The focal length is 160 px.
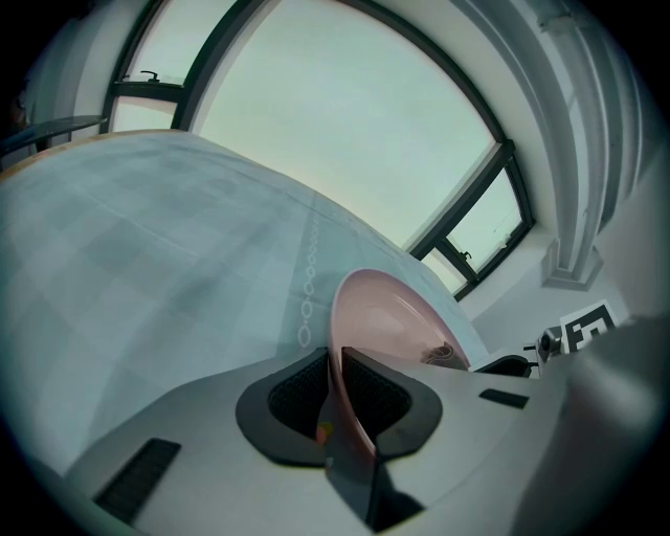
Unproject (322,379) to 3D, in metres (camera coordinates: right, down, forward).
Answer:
(-0.008, 0.073, 0.093)

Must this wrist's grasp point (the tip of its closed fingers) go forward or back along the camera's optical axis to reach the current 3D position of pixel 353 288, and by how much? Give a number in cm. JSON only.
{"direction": "forward", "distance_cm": 5.7}

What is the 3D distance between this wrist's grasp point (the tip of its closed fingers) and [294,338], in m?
0.040

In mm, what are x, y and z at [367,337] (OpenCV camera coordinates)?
(33, 69, 150)

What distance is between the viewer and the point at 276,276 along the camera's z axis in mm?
151

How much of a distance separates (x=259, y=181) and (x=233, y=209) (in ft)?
0.560

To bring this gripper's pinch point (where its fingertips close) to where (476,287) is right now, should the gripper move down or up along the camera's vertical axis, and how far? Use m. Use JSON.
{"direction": "down", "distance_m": 0.118}

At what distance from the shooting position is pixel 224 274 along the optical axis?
0.379 feet

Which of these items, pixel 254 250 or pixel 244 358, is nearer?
pixel 244 358

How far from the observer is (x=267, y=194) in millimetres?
280

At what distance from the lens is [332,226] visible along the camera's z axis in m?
0.347

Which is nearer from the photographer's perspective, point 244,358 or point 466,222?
point 244,358

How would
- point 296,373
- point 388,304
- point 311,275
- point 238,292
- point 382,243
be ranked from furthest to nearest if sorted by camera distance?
point 382,243 > point 388,304 > point 311,275 > point 238,292 > point 296,373

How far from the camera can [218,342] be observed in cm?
8.1

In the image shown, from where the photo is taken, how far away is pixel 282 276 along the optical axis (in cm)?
15.5

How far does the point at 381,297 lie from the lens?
7.92 inches

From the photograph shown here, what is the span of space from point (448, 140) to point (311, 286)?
1098mm

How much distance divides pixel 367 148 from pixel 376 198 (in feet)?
0.904

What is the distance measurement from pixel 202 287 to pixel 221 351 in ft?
0.164

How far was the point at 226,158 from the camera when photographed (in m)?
0.307

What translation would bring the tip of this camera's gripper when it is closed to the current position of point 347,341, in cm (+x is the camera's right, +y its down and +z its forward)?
(0.3, 1.2, 2.6)

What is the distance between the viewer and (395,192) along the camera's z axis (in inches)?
32.39

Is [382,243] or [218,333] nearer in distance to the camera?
[218,333]

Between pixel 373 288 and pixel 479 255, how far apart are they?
5.017 ft

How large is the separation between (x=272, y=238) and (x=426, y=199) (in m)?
0.998

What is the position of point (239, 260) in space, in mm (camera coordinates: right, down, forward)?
(-91, -9, 136)

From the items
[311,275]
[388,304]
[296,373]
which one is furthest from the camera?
[388,304]
